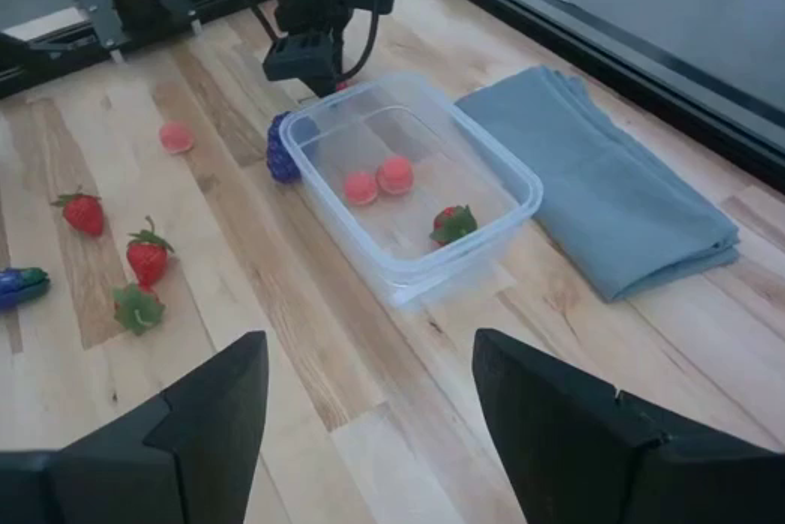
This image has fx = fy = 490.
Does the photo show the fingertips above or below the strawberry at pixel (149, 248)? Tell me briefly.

In the photo, the fingertips are below the strawberry at pixel (149, 248).

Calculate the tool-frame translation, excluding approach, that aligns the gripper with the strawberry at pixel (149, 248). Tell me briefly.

It's 152mm left and 68mm down in the gripper's frame.

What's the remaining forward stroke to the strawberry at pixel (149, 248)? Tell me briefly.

Still 270mm.

